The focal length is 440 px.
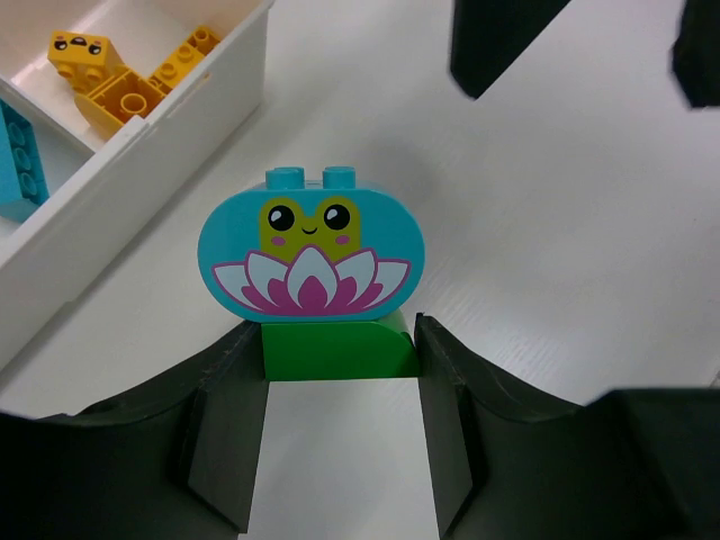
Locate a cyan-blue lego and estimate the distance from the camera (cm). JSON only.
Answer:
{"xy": [312, 251], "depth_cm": 12.0}

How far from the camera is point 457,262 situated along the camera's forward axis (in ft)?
1.01

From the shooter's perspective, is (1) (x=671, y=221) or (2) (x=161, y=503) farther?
(1) (x=671, y=221)

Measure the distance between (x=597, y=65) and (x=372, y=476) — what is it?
1.163 ft

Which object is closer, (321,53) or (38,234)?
(38,234)

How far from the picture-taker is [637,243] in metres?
0.33

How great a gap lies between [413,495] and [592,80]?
13.31 inches

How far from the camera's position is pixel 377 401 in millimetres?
284

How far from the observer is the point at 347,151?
12.15 inches

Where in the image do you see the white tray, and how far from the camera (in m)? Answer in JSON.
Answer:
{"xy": [152, 152], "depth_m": 0.223}

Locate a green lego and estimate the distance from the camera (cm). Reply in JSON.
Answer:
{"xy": [334, 350], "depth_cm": 13.0}

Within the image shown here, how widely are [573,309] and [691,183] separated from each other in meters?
0.15

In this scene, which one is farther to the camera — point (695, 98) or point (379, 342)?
point (379, 342)

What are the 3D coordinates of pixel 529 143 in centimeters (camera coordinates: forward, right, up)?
(33.1, 12.4, 9.6)

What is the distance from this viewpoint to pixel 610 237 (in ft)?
1.07

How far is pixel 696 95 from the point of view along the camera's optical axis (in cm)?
7.3

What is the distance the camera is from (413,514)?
0.28 meters

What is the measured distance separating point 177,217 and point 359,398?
0.17 m

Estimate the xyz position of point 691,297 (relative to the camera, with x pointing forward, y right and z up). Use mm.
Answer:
(329, 247, -20)

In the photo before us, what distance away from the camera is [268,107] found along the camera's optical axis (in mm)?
306
